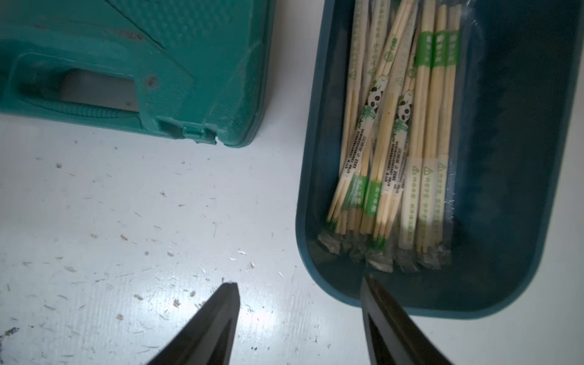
Prompt: Left or right: where is the green tool case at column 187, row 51 relative to the jaws?
Response: Left

Prompt: Suppose you drive the end effector forward by 200 mm. Would you still come up short of the green tool case?
Response: No

Prompt: Is the fingertip distance to the smooth plastic tray at column 524, row 37 shorter than 110 mm?
Response: No

